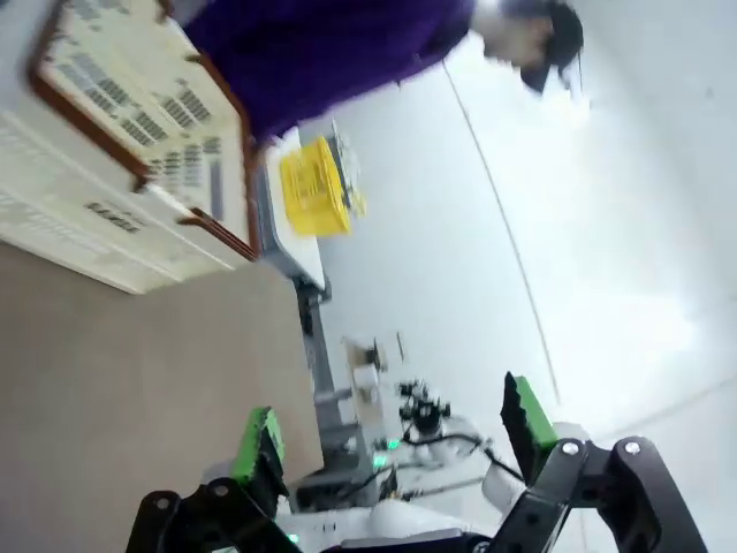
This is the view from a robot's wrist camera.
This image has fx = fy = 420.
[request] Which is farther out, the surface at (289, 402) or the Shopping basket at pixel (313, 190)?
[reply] Probably the Shopping basket at pixel (313, 190).
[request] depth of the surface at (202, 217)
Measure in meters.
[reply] I'd say 0.398 m.
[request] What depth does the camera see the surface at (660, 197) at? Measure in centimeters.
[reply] It's roughly 376.2 cm from the lens.
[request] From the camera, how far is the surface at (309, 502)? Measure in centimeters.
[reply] It's about 274.3 cm away.
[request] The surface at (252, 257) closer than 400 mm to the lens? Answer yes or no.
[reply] No
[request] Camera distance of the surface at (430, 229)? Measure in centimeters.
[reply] The depth is 439.2 cm.
